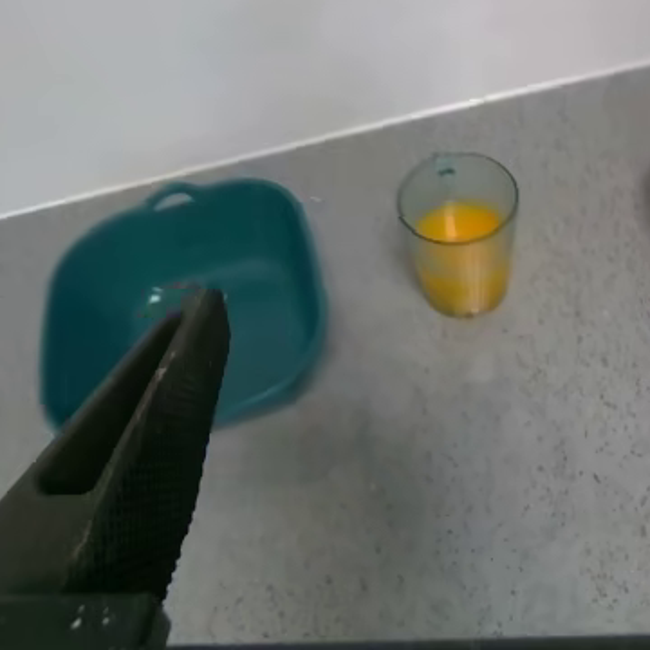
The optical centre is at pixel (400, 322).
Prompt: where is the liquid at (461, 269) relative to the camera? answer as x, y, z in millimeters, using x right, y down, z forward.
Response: (43, -37, 408)

